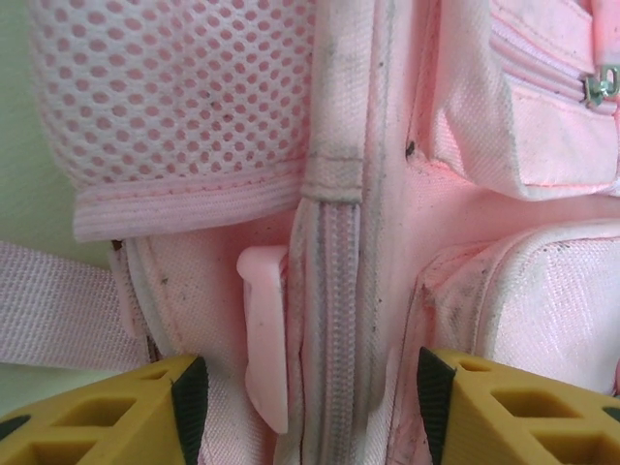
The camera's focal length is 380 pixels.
Input: How long is a straight line from the fingertips to the large pink woven-fabric backpack at pixel (332, 186)? Give it in cm.
Output: roughly 4.7cm
Input: From where the fingers are now, what move reaches the pocket at pixel (526, 300)? Give all three directions. Give it in cm.
Output: 5.8cm to the right, 1.0cm up and 1.7cm forward, gripper frame.
Input: How far off is the strap at pixel (59, 302) from the fingertips in each gripper direction? Give it in cm.
Output: Estimate: 6.3cm to the left, 1.5cm up and 0.7cm forward.
